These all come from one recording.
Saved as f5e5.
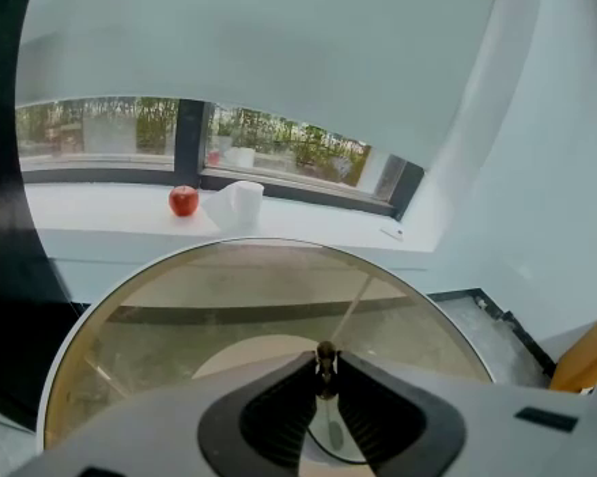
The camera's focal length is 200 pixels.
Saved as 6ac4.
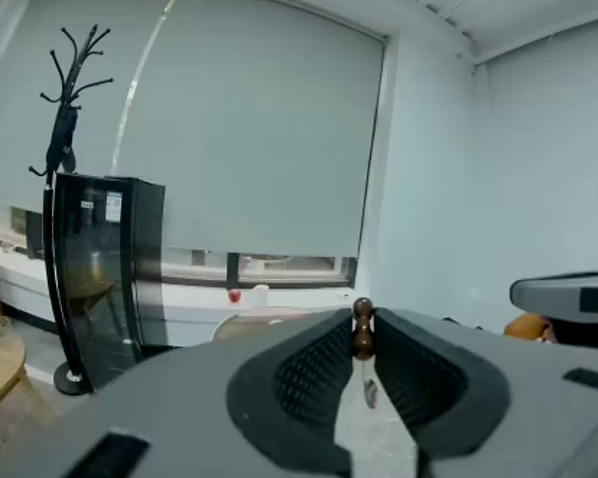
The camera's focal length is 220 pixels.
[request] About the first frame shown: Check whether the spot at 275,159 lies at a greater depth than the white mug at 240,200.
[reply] yes
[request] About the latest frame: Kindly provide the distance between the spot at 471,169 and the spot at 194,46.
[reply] Approximately 247.8 cm.
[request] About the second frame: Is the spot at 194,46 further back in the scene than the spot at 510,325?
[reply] yes
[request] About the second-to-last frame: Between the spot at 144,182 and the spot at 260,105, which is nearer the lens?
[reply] Going with the spot at 260,105.
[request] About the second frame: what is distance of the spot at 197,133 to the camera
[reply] I'd estimate 129.2 cm.
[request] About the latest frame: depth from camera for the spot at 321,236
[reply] Around 156.4 cm.
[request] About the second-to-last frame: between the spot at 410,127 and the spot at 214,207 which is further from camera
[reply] The spot at 410,127, by depth.
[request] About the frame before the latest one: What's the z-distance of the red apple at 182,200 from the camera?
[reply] That's 51.0 cm.
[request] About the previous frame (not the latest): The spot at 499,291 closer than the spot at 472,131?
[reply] no
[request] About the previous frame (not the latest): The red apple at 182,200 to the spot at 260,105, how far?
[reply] approx 32.7 cm
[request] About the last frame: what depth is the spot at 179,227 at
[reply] That's 138.4 cm.
